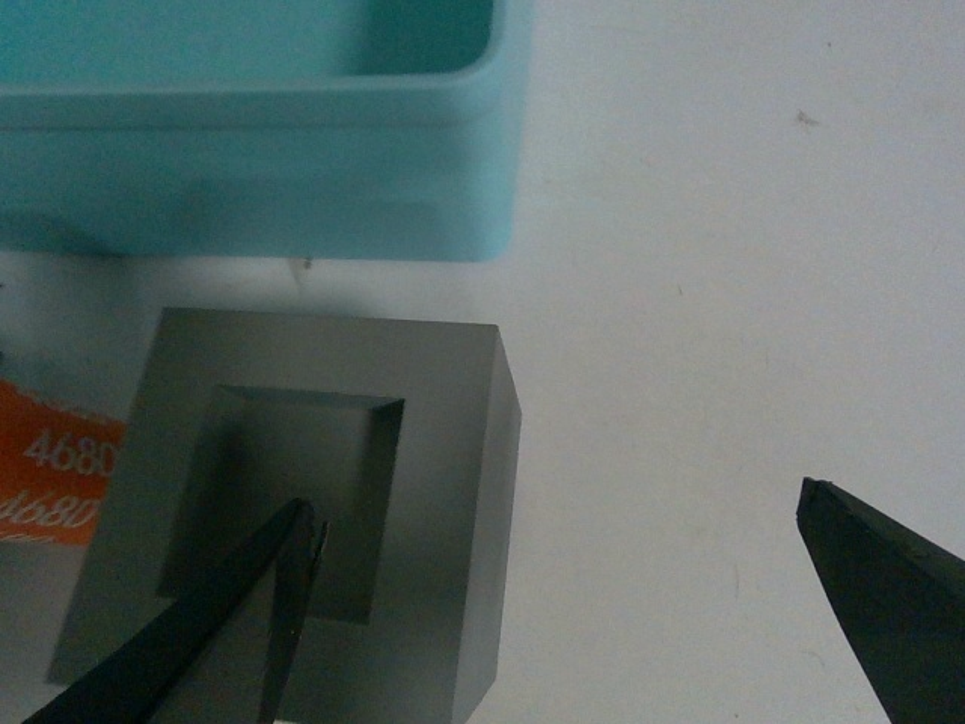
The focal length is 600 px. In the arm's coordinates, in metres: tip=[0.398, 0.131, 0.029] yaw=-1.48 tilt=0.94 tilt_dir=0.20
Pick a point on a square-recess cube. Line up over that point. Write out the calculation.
Square-recess cube: pixel (453, 438)
Going straight down, the gripper lands at: (550, 568)
Error right in the image ≈ -0.020 m
Error up in the image ≈ 0.021 m
Image right, in the arm's axes = (cos(yaw), sin(yaw)) = (cos(-1.48), sin(-1.48)) = (0.091, -0.996)
Image up, in the arm's axes = (-sin(yaw), cos(yaw)) = (0.996, 0.091)
Move = error right × image right + error up × image up = -0.020 × (0.091, -0.996) + 0.021 × (0.996, 0.091) = (0.019, 0.022) m
New position = tip + move = (0.398, 0.131) + (0.019, 0.022) = (0.417, 0.153) m
Distance to move = √(0.019² + 0.022²) = 0.029 m
Lined up to begin with (within 0.02 m)? 0.029 ≥ 0.02, so no
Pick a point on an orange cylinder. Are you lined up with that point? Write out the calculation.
Orange cylinder: pixel (53, 475)
Going straight down, the gripper lands at: (550, 568)
Error right in the image ≈ -0.148 m
Error up in the image ≈ 0.020 m
Image right, in the arm's axes = (cos(yaw), sin(yaw)) = (cos(-1.48), sin(-1.48)) = (0.091, -0.996)
Image up, in the arm's axes = (-sin(yaw), cos(yaw)) = (0.996, 0.091)
Move = error right × image right + error up × image up = -0.148 × (0.091, -0.996) + 0.020 × (0.996, 0.091) = (0.006, 0.149) m
New position = tip + move = (0.398, 0.131) + (0.006, 0.149) = (0.404, 0.280) m
Distance to move = √(0.006² + 0.149²) = 0.149 m
Lined up (within 0.02 m)? 0.149 ≥ 0.02, so no
